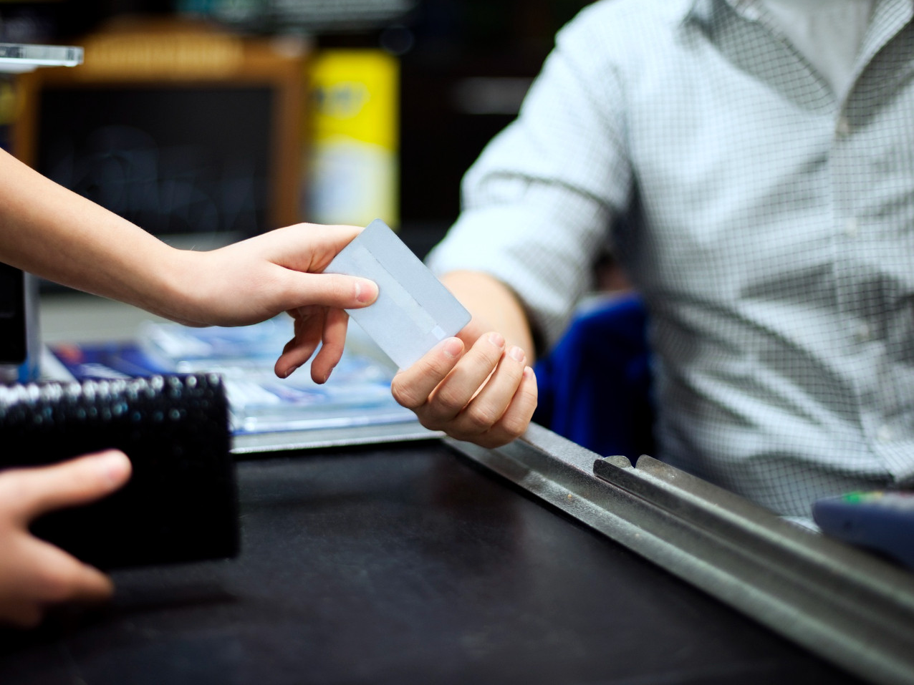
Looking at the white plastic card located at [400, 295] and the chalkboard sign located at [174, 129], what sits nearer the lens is the white plastic card.
